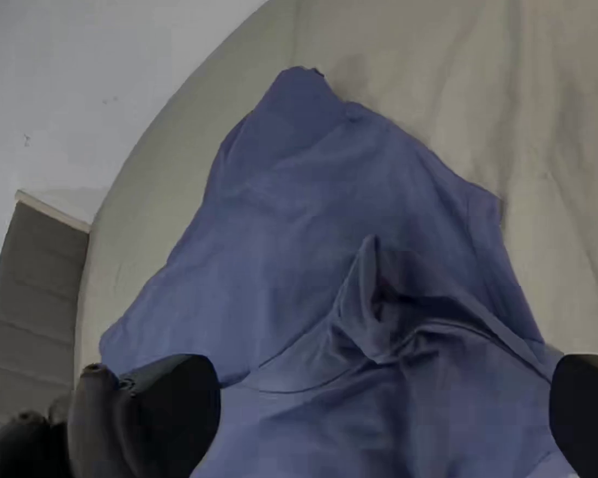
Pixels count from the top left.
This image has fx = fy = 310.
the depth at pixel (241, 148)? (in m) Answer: 0.303 m
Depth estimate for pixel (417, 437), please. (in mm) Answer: 139 mm
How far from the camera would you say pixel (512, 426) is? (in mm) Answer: 111 mm
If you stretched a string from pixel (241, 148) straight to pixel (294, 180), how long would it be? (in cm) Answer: 7.7 cm
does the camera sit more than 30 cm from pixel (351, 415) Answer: no
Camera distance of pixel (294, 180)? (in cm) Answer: 26.7 cm
